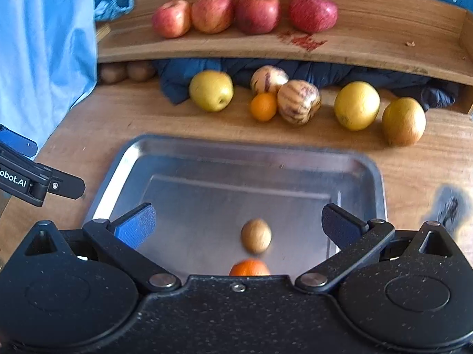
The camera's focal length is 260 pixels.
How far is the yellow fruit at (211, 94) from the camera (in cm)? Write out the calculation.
Actual size: about 5.3 cm
Opposite edges: (211, 70), (211, 112)
Apparent size = 112 - 70 = 42 px
Depth = focal length * actual size / apparent size = 260 * 5.3 / 42 = 32.8 cm
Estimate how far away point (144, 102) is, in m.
0.371
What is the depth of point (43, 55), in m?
0.306
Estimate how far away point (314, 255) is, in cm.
20.0
